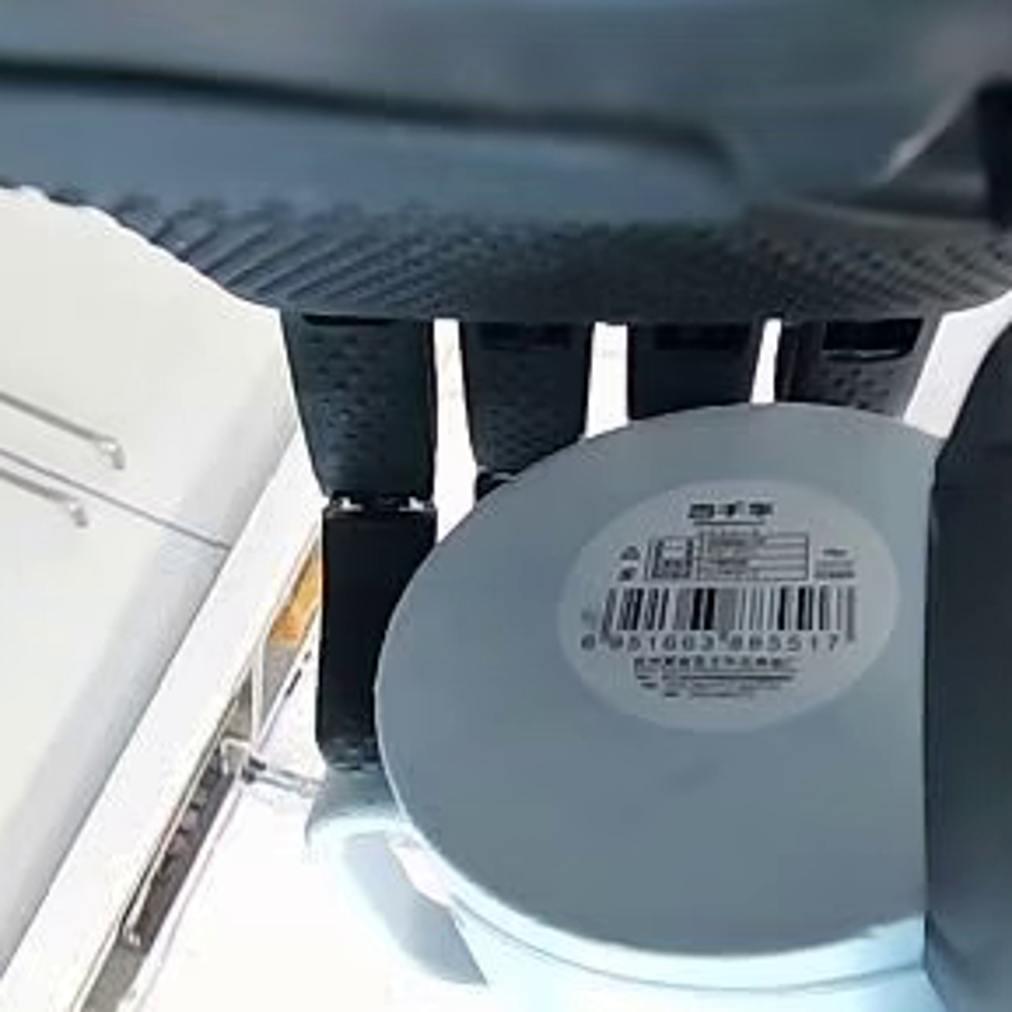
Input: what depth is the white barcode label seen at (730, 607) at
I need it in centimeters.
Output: 9.0 centimeters.
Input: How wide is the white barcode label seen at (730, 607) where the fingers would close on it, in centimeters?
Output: 2.9 centimeters.
